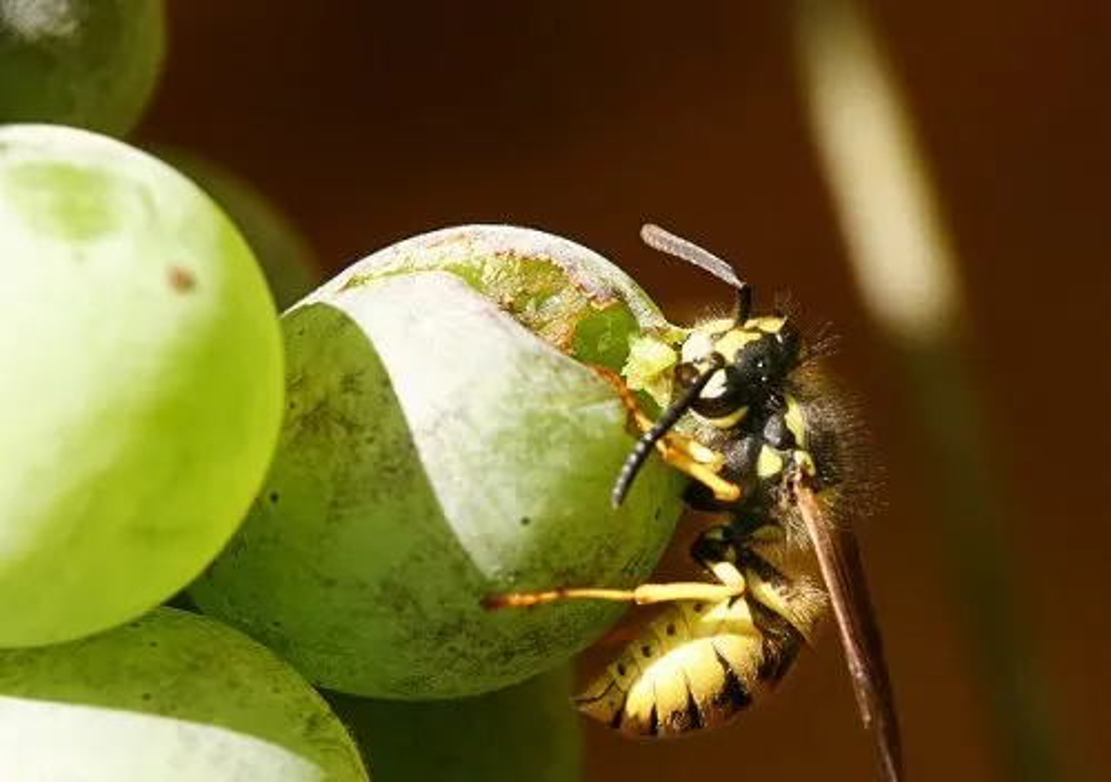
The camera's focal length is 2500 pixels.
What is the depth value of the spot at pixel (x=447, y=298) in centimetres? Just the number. 7.6
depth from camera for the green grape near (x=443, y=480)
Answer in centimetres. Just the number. 7.4
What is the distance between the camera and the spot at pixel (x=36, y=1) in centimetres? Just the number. 8.3
